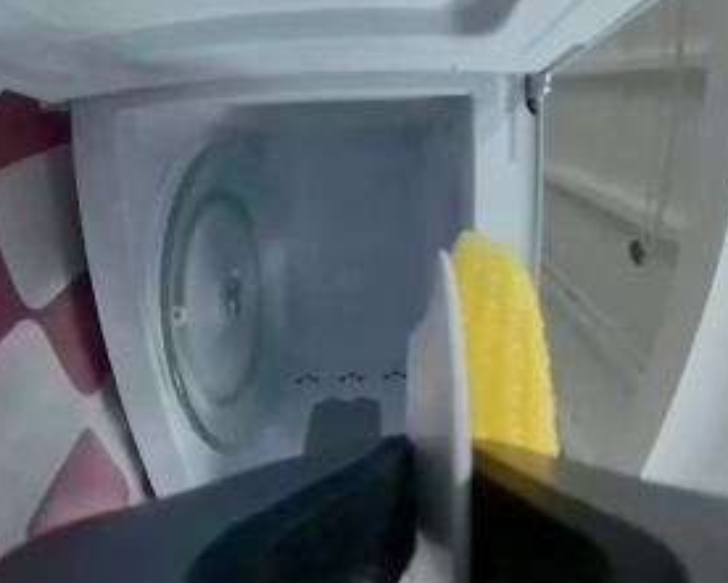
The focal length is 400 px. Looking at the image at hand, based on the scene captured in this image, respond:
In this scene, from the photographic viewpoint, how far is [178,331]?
0.775 feet

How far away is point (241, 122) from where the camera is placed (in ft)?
1.081

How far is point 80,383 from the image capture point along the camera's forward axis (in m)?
0.207

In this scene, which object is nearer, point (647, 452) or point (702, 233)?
point (702, 233)

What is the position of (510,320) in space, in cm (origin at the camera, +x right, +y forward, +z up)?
(4.6, 12.0, -1.0)

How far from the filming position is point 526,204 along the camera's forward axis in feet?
0.603

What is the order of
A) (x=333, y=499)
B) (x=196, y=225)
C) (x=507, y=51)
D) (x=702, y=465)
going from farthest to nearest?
(x=702, y=465) > (x=196, y=225) > (x=507, y=51) > (x=333, y=499)

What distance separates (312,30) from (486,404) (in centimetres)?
13.0

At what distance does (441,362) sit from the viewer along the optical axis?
0.326ft

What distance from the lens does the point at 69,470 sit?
189 mm

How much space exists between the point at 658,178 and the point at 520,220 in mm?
3411

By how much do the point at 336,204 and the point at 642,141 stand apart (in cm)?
349.6

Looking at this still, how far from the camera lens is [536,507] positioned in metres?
0.067

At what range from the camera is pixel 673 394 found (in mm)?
1409

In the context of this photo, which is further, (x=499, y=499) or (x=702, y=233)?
(x=702, y=233)

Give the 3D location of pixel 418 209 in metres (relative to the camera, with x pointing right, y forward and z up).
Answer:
(0.060, 0.436, 0.092)

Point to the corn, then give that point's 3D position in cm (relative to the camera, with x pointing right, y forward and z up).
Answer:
(507,338), at (4.4, 11.8, -1.5)

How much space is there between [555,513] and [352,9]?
14.0 cm

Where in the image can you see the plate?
(439, 412)
